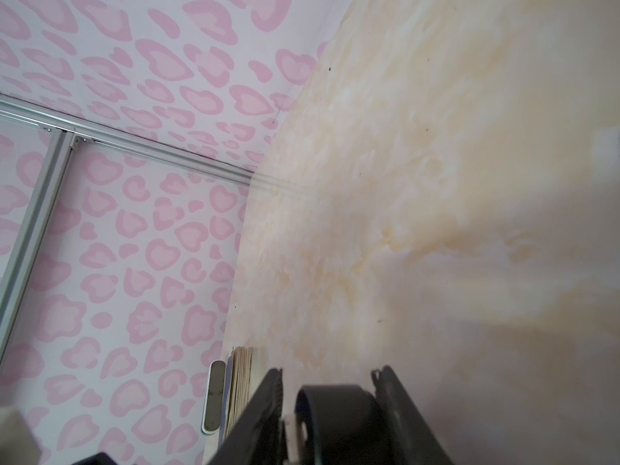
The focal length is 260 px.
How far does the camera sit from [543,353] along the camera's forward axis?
64mm

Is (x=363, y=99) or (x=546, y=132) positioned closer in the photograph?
(x=546, y=132)

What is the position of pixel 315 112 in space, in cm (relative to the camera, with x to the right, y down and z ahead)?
(0.7, -12.2, 28.3)

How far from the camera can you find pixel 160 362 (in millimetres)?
635

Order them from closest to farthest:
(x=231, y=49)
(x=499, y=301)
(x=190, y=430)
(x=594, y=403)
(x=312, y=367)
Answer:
(x=594, y=403), (x=499, y=301), (x=312, y=367), (x=231, y=49), (x=190, y=430)

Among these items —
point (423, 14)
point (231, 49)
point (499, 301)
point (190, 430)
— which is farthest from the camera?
point (190, 430)

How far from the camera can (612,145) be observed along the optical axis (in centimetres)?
5.9

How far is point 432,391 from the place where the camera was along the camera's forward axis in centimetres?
9.2

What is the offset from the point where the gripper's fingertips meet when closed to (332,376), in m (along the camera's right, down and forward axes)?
(0.008, 0.031, 0.064)

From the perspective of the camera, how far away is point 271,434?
7.5 centimetres

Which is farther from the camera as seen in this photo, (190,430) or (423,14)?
(190,430)

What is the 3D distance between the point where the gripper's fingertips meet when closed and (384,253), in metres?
0.07

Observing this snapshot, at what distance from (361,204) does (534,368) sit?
112mm

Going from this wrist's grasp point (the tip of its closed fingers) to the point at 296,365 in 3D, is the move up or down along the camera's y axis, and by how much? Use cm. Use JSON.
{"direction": "down", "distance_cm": 4.9}

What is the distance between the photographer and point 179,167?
2.294 ft

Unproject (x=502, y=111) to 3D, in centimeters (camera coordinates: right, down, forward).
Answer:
(6.8, -4.0, 8.7)

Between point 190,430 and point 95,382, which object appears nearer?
point 95,382

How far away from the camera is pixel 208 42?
365mm

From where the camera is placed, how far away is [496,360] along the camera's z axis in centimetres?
7.4

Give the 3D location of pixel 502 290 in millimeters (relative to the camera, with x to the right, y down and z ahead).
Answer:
(60, 17, 76)

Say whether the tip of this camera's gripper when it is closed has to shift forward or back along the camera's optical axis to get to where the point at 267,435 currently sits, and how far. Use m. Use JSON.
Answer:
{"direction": "back", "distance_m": 0.022}

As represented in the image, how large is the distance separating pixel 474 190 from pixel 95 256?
2.461 feet

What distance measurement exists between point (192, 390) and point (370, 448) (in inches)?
28.39

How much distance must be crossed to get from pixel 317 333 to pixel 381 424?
0.11 metres

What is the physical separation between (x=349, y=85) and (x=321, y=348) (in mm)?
192

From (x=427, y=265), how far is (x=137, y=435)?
30.41 inches

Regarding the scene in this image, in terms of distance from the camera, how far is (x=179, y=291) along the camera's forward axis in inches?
26.27
